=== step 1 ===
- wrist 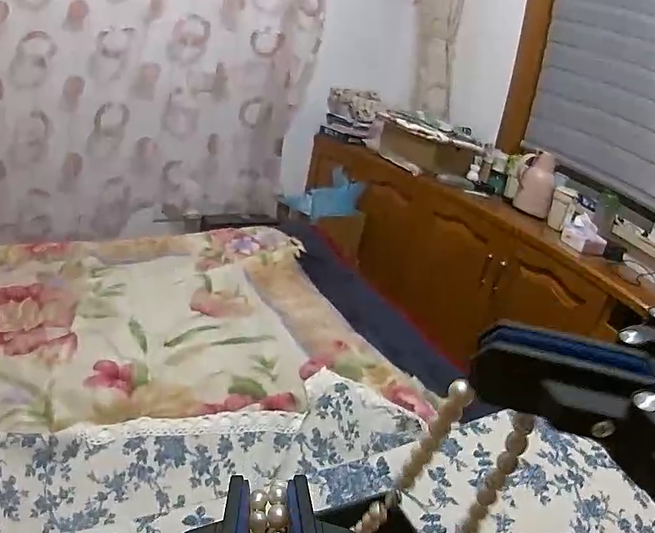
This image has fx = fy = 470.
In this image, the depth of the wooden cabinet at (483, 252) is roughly 1.5 m.
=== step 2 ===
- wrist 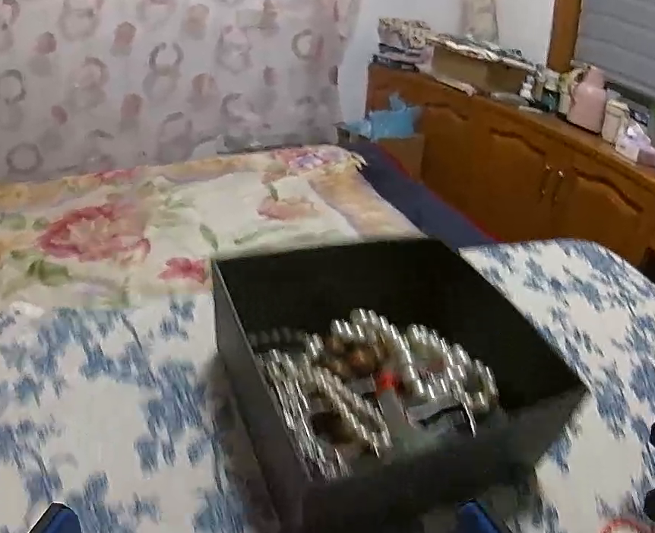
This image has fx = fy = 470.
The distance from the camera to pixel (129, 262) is 0.8 m.
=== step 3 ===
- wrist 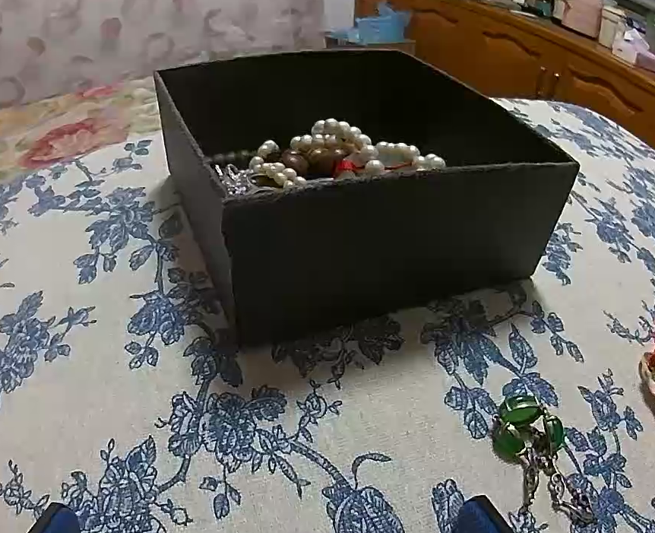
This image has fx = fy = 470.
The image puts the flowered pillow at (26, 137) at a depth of 0.9 m.
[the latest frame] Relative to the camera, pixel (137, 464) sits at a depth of 0.1 m.
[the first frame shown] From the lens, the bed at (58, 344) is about 0.8 m away.
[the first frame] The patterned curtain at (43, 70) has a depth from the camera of 1.4 m.
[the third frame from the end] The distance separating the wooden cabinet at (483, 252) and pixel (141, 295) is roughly 1.1 m.
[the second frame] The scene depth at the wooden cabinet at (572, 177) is 1.3 m.
